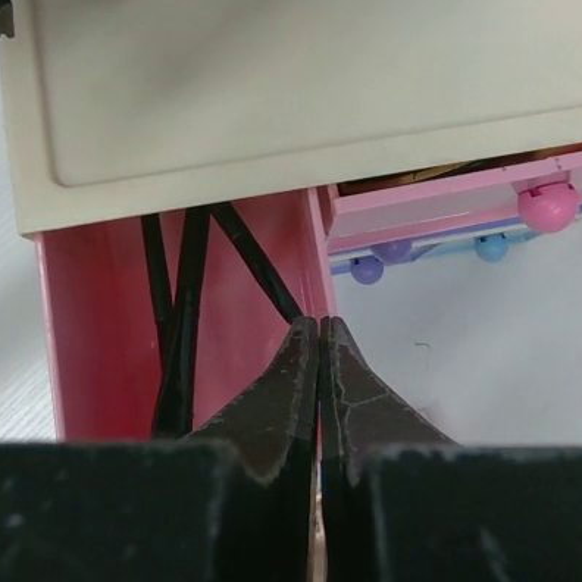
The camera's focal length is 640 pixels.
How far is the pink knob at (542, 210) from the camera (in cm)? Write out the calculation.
Real span ≈ 1.8 cm
Edge pixels: (521, 216), (578, 201)
Apparent span = √((578 - 521)² + (216 - 201)²) = 59 px
Distance = focal length · real span / apparent span = 640 · 1.8 / 59 = 19.5 cm
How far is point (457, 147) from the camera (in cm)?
16.6
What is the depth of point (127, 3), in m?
0.17
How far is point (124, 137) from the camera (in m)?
0.16
